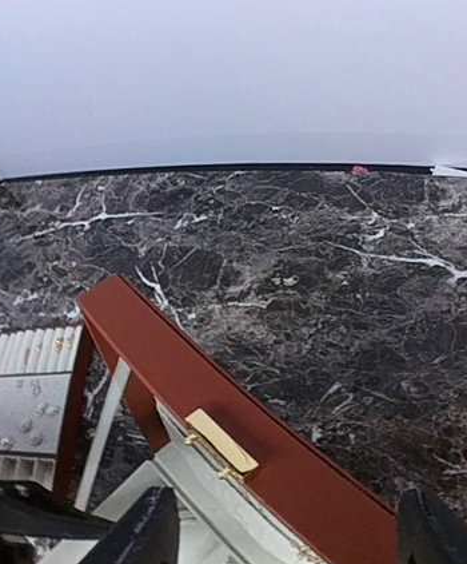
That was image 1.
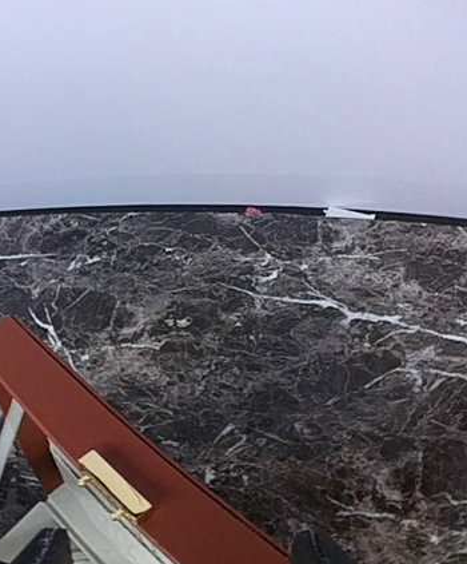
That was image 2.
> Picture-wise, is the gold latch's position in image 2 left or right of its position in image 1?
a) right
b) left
b
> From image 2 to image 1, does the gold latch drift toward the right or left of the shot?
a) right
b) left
a
